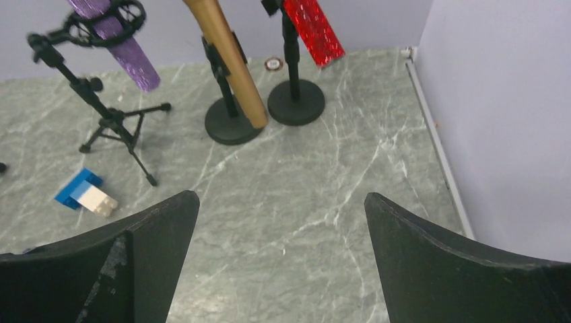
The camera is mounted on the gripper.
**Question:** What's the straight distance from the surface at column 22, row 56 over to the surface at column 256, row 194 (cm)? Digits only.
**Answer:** 62.0

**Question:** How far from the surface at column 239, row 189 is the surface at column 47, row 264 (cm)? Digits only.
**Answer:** 42.7

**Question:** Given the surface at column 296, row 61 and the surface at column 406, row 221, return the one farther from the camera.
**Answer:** surface at column 296, row 61

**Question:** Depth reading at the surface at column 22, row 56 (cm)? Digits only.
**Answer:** 63.2

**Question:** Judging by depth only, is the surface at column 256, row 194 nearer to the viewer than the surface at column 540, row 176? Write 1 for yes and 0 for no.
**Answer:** 0

